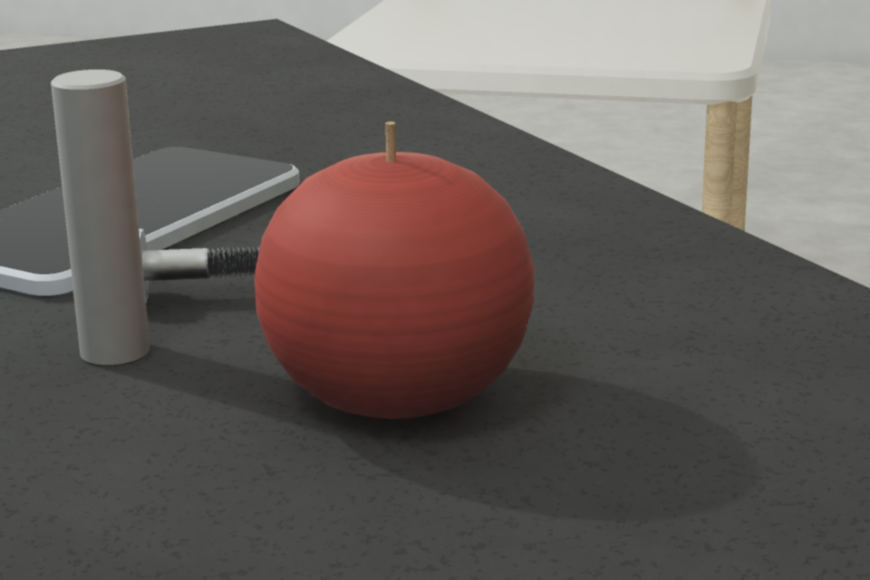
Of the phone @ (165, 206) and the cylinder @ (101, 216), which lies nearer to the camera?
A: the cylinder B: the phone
A
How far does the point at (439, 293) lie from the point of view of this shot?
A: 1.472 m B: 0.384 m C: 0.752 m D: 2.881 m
B
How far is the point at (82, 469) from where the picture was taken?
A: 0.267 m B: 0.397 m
B
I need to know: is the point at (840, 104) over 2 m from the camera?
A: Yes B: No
A
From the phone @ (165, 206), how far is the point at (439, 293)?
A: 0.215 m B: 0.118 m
A
